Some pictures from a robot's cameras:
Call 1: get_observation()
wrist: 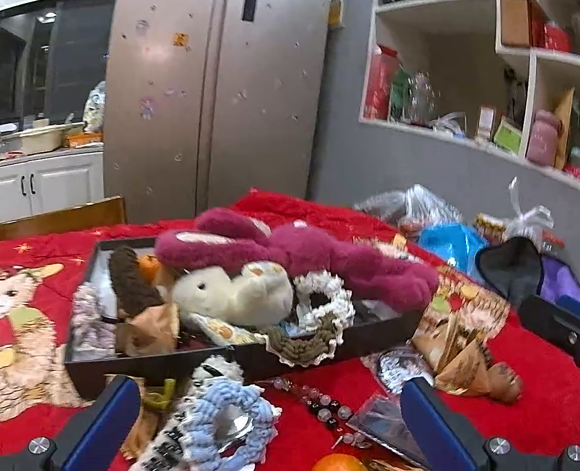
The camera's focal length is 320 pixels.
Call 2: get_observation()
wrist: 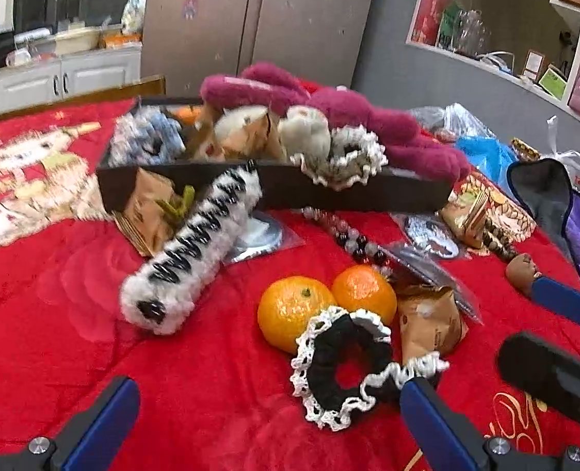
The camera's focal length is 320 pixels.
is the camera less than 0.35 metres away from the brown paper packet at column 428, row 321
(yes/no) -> Yes
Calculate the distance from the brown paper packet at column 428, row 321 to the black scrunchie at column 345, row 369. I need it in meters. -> 0.051 metres
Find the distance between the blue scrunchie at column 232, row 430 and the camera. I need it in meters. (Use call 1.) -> 0.178 metres
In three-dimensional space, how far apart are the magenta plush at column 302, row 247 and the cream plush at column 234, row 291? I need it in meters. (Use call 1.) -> 0.078 metres
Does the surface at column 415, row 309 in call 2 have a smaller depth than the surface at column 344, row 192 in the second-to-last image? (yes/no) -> Yes
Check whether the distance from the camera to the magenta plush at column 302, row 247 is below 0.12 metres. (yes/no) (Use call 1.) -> No
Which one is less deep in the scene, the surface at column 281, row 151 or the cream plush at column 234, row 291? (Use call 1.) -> The cream plush at column 234, row 291
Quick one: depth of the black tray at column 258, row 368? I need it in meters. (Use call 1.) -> 0.223 metres
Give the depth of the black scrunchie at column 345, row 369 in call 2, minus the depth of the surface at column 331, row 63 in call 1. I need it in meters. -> -1.185 metres
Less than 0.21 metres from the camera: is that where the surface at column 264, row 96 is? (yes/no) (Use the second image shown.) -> No
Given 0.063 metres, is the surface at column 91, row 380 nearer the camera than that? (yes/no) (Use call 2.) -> No
